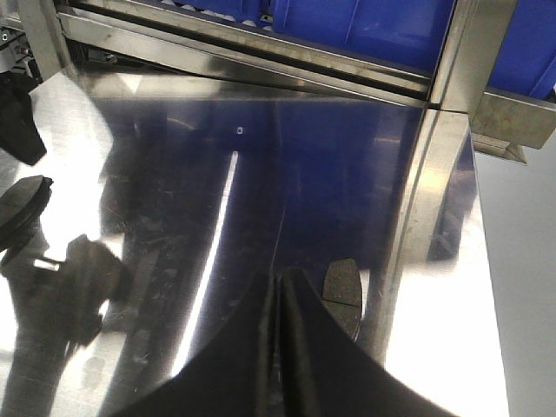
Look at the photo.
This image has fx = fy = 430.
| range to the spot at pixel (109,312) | 354 millimetres. |
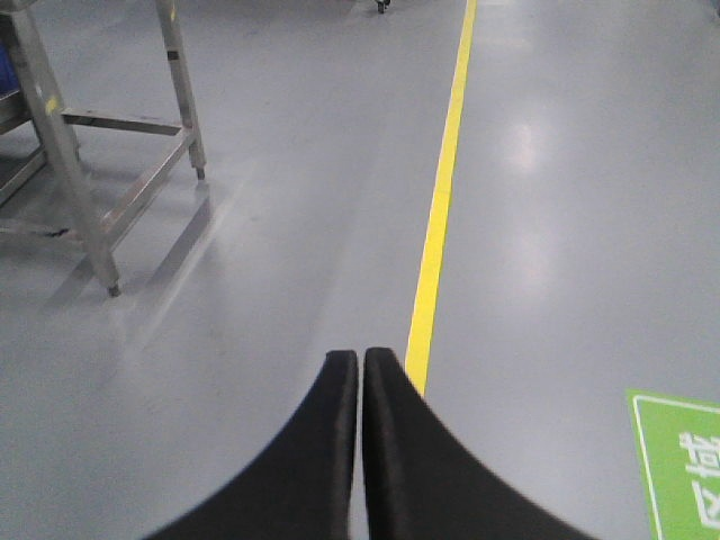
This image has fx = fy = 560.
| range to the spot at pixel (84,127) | 2146 millimetres. |
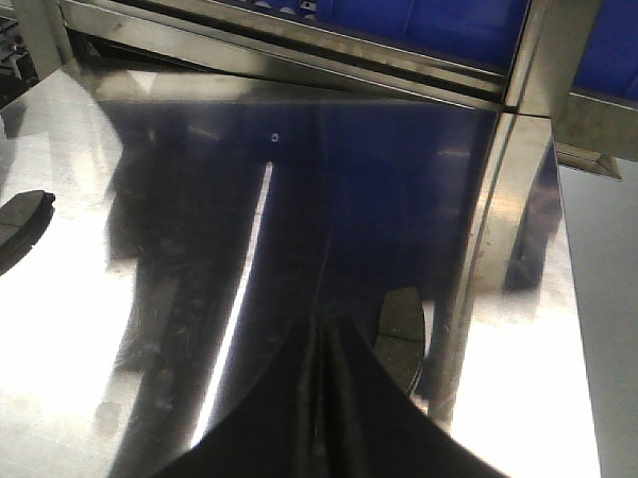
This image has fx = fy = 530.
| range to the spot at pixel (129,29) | 662 millimetres. |
